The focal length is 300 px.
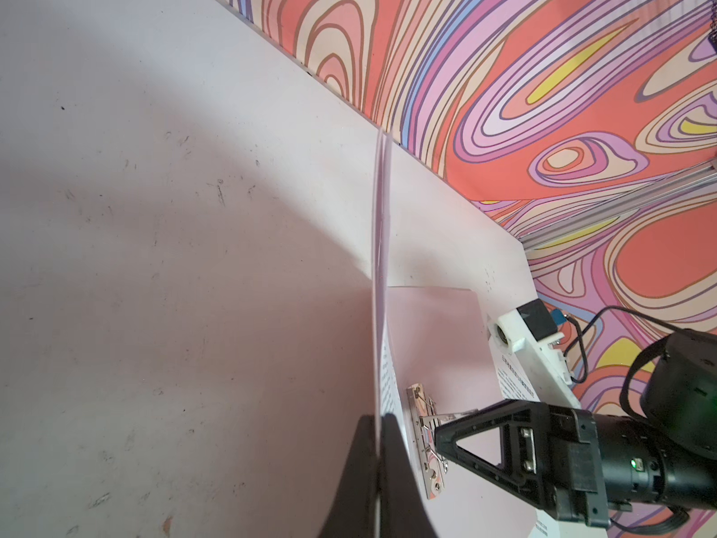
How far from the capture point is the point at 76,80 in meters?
0.202

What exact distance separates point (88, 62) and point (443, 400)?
42.6 centimetres

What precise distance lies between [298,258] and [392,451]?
217 mm

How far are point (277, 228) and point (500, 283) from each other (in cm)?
50.7

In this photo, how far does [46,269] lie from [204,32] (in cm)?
24.2

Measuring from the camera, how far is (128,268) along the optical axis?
0.188 metres

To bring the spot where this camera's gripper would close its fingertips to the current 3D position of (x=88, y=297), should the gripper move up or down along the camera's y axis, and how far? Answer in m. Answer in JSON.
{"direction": "up", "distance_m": 0.035}

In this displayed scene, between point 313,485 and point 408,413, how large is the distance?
12.4cm

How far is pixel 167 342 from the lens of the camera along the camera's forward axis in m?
0.190

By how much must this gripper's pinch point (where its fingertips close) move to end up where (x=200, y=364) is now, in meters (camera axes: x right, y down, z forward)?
(-0.104, 0.007, 0.103)

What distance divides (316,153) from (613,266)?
0.793 meters

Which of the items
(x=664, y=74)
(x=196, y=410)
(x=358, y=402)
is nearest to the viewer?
(x=196, y=410)

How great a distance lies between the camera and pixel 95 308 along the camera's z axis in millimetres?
172

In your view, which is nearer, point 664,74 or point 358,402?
point 358,402

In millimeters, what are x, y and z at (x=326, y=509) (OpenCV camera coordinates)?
(-23, 164, 223)

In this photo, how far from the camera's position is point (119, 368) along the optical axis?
0.171 meters

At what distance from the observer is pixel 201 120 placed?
0.254 m

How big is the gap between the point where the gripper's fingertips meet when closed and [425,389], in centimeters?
27.1

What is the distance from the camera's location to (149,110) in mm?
228

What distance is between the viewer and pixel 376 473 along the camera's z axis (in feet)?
0.237

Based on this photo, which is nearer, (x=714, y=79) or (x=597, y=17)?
(x=597, y=17)

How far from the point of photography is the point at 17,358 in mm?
148

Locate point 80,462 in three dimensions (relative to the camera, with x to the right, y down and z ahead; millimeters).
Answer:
(-132, 86, 151)

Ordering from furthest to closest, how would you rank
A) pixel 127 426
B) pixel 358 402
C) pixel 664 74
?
1. pixel 664 74
2. pixel 358 402
3. pixel 127 426

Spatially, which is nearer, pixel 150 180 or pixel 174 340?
pixel 174 340

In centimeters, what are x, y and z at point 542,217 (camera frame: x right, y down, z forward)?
(50.0, -13.1, 78.9)

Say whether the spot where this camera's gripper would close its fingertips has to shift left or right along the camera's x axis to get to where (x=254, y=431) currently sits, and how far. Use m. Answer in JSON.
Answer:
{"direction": "left", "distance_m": 0.073}
